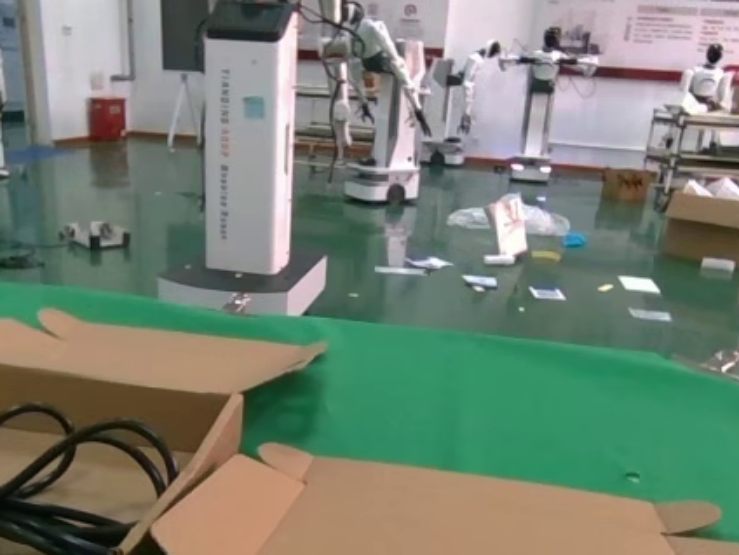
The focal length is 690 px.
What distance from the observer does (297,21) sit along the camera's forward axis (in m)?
2.627

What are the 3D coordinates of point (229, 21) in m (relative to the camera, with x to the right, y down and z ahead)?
(-0.506, -0.915, 2.521)

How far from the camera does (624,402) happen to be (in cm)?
64.1

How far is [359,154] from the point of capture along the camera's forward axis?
20.703ft

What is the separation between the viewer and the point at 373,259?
4.069 m

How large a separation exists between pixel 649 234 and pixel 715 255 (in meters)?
0.729

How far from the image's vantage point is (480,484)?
46.2 cm

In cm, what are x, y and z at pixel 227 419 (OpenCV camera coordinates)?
(-9.4, 9.5, 44.6)

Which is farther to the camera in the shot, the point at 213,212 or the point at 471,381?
the point at 213,212

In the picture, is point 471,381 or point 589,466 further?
point 471,381

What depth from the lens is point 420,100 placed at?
599.7 cm

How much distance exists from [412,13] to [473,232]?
117.13 inches

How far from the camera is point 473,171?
697.1 cm

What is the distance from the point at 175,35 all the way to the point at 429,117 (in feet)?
8.913

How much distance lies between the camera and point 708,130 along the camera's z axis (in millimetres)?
5860

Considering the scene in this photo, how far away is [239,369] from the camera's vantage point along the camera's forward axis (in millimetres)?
581

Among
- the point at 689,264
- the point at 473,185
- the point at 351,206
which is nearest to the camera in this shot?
the point at 689,264

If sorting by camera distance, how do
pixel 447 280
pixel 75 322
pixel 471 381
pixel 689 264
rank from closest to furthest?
pixel 471 381, pixel 75 322, pixel 447 280, pixel 689 264

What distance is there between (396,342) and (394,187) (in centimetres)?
514.6

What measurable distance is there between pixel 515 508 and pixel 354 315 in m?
2.742

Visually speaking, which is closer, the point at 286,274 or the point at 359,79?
the point at 286,274

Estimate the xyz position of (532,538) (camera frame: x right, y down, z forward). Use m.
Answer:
(0.095, 0.152, 0.389)

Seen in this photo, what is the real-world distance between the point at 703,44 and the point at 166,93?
5250 millimetres
